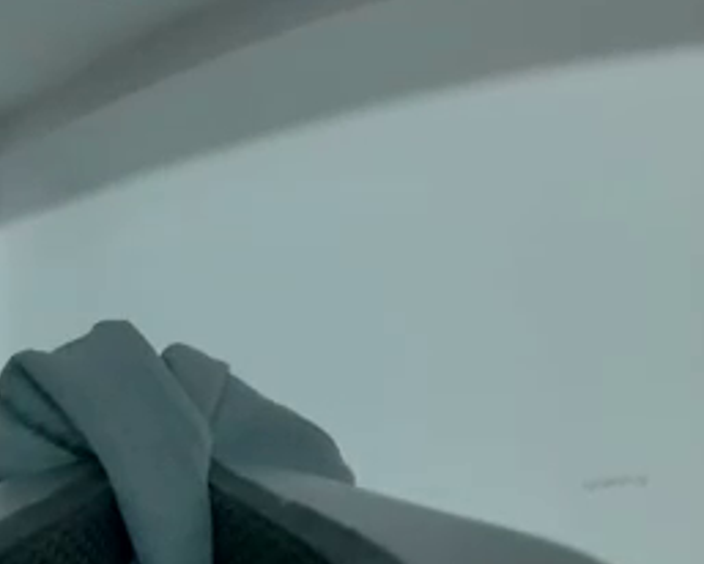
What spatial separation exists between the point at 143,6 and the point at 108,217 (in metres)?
0.205

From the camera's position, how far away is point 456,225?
0.301 meters

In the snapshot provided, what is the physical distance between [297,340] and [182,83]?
251mm

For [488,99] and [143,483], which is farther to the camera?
[488,99]

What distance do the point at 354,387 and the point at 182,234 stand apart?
18.4 centimetres

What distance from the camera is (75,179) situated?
0.343 meters

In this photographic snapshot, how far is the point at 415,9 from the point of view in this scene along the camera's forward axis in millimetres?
310

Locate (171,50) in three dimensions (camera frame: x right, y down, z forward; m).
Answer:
(-0.155, -0.224, 0.334)

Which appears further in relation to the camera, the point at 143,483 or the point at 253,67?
the point at 253,67

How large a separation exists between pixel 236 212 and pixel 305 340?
114 mm

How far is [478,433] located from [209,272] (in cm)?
22.9

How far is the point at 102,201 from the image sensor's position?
337mm

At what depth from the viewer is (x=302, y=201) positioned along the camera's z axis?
0.314 m

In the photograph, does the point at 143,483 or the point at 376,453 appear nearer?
the point at 143,483

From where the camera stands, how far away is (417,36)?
0.310m

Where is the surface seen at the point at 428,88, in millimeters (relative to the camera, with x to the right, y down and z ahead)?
(63, -139, 307)

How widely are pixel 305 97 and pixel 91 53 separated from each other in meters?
0.236

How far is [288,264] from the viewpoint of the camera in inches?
12.33

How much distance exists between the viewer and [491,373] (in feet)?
0.964

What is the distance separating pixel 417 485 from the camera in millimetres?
294

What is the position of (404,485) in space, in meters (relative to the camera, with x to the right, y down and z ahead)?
(0.043, 0.141, 0.295)
